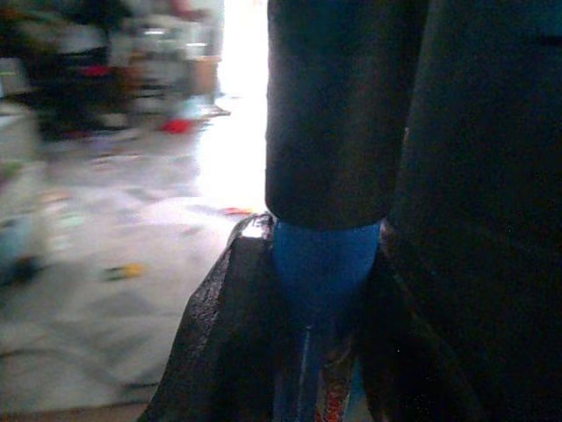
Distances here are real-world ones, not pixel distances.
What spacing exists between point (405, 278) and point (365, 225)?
0.013 metres

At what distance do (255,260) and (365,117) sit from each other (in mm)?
34

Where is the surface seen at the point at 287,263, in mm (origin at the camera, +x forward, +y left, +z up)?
(67, -1, -10)

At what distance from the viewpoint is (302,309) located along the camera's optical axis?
0.070 metres

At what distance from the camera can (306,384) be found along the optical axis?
0.080m

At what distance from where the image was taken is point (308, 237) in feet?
0.204

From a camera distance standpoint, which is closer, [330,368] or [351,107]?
[351,107]

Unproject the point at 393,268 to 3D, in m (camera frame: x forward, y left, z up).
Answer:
(0.067, -0.021, -0.011)

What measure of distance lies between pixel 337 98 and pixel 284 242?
27 millimetres

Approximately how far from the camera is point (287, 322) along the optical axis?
7.3cm

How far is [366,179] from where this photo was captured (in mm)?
59

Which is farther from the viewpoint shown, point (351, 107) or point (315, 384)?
point (315, 384)

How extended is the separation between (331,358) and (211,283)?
3.1 cm

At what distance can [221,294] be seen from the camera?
0.065 meters

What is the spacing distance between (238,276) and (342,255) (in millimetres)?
20

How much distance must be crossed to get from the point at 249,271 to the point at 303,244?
13mm

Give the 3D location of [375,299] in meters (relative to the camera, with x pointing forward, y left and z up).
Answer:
(0.070, -0.018, -0.018)

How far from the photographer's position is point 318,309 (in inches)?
2.76

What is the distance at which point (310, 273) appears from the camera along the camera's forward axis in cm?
6.6

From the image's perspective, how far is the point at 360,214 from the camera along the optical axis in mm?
61
